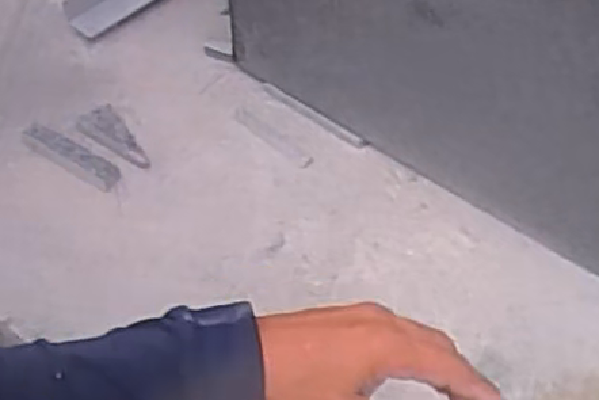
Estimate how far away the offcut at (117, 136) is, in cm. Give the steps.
Opposite edges: (76, 119), (150, 165)
Physical span: about 10.2 cm
Apparent span = sqrt((150 - 76)^2 + (165 - 119)^2) = 87 px
Focal length: about 900 px
Depth = focal length * physical span / apparent span = 900 * 10.2 / 87 = 105.5 cm
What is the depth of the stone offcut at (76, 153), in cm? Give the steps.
Opposite edges: (25, 129), (117, 182)
Physical span: about 12.2 cm
Apparent span = sqrt((117 - 25)^2 + (182 - 129)^2) = 106 px
Depth = focal length * physical span / apparent span = 900 * 12.2 / 106 = 103.6 cm
